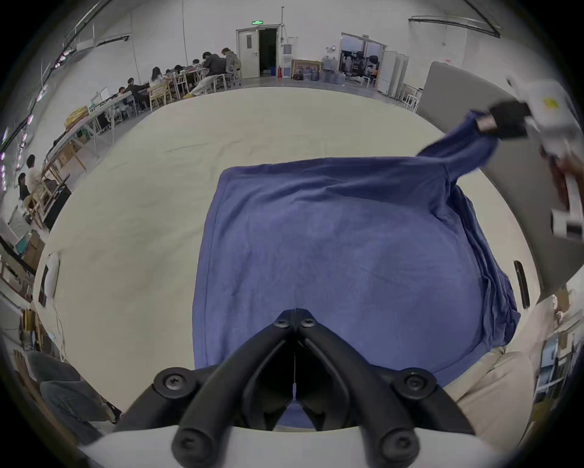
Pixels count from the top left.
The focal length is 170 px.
In this picture, how far from the camera is the point at 375,186?
Options: 26 centimeters | 17 centimeters
-> 26 centimeters
Tell me the distance between the camera and the point at 267,278.
Options: 32 centimeters | 18 centimeters
-> 18 centimeters
From this vantage point, how far off is the point at 199,201?
Options: 12 centimeters | 5 centimeters | 26 centimeters
-> 26 centimeters
In terms of depth, which comes first from the camera: the point at 377,238 or the point at 270,88?
Options: the point at 270,88 | the point at 377,238
-> the point at 377,238
11 centimeters — is the point at 409,262 closer than that to the camera?
Options: No | Yes
-> No
camera to the point at 276,200 distance pls
Options: 52 centimeters | 24 centimeters
-> 24 centimeters
